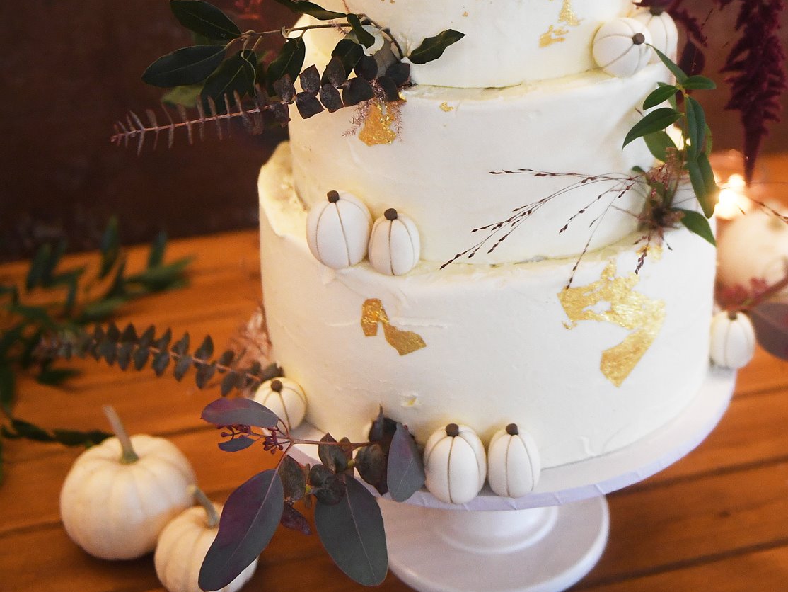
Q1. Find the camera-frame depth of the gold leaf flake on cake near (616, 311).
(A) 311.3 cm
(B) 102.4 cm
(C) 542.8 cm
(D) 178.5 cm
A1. B

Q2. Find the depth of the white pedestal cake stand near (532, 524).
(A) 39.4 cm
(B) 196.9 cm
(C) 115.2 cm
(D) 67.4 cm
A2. C

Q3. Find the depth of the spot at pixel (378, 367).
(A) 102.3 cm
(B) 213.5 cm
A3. A

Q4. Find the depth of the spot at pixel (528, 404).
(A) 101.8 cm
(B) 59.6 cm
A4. A

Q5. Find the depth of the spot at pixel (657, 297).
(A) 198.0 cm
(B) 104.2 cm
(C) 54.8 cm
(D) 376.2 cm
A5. B

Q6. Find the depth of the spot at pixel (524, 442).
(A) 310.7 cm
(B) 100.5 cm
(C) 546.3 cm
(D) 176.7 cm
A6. B

